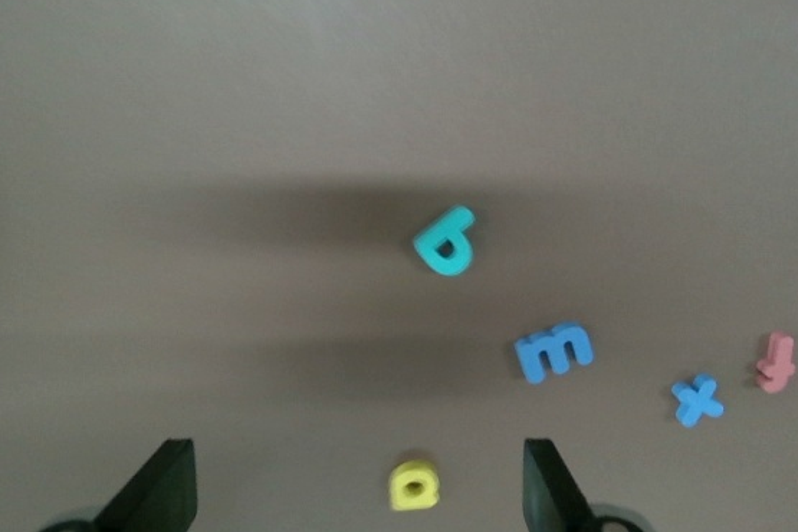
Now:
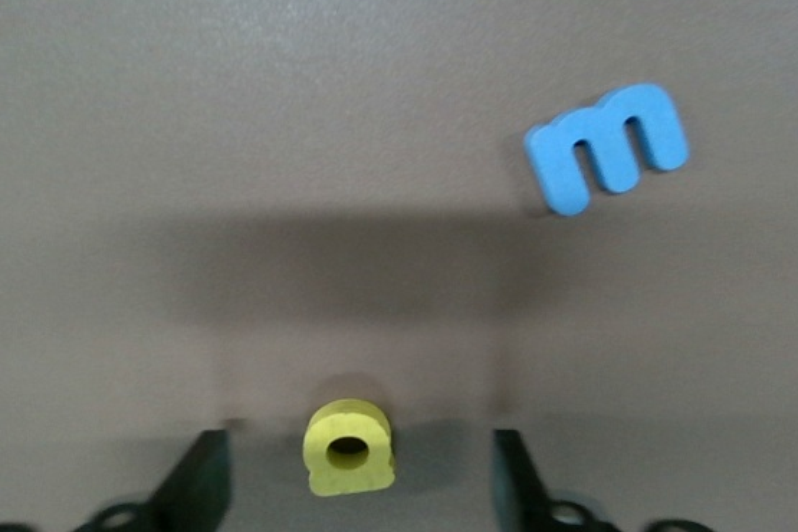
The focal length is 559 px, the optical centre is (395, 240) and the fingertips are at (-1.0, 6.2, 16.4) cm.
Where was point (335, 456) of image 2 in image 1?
[407, 490]
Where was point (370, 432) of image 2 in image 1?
[425, 479]
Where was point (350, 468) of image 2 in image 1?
[414, 496]
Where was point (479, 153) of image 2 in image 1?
[491, 349]
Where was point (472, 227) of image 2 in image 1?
[485, 384]
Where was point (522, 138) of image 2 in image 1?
[513, 345]
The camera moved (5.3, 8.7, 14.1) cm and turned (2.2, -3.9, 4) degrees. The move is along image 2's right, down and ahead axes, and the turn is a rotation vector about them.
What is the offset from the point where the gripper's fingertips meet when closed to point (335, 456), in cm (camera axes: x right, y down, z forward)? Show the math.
In image 1: (407, 490)
Lens distortion: small
With the camera's turn undone = (407, 490) rotated by (-2.2, 3.9, -4) degrees = (464, 515)
Disparity in x = 464 - 335 = 129 px
Pixels from centre = 464 - 395 = 69 px
Depth = (focal length * move right - pixels from centre * move ahead) / disparity = (559 * 5.3 - 69 * 14.1) / 129 = (2962.7 - 972.9) / 129 = 1989.8 / 129 = 15.4 cm
Right of the camera = (x - centre x) * depth / focal length = (335 - 395) * 15.4 / 559 = -1.7 cm
Down from the camera = (y - centre y) * depth / focal length = (456 - 240) * 15.4 / 559 = 6.0 cm
Offset = (right, down, depth) - fingertips = (-1.7, 6.0, 15.4) - (-1.0, 6.2, 16.4) = (-0.7, -0.2, -1.0) cm
Between the fingers? yes
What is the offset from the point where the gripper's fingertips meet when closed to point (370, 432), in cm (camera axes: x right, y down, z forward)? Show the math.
In image 1: (425, 479)
Lens distortion: small
With the camera's turn undone = (425, 479) rotated by (-2.2, 3.9, -4) degrees = (482, 503)
Disparity in x = 482 - 370 = 112 px
Pixels from centre = 482 - 395 = 87 px
Depth = (focal length * move right - pixels from centre * move ahead) / disparity = (559 * 5.3 - 87 * 14.1) / 112 = (2962.7 - 1226.7) / 112 = 1736 / 112 = 15.5 cm
Right of the camera = (x - centre x) * depth / focal length = (370 - 395) * 15.5 / 559 = -0.7 cm
Down from the camera = (y - centre y) * depth / focal length = (432 - 240) * 15.5 / 559 = 5.3 cm
Offset = (right, down, depth) - fingertips = (-0.7, 5.3, 15.5) - (-1.0, 6.2, 16.4) = (0.3, -0.9, -0.9) cm
Between the fingers? maybe
